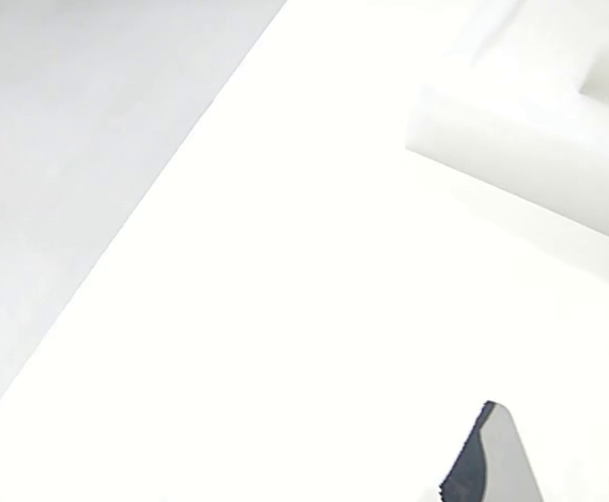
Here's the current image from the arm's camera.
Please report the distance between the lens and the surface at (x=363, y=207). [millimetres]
323
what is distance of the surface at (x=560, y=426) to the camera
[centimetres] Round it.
25
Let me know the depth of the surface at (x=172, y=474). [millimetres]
234
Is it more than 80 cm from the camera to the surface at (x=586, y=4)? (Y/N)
N
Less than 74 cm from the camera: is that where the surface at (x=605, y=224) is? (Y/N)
Y
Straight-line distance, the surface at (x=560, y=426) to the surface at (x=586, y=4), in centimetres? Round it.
26
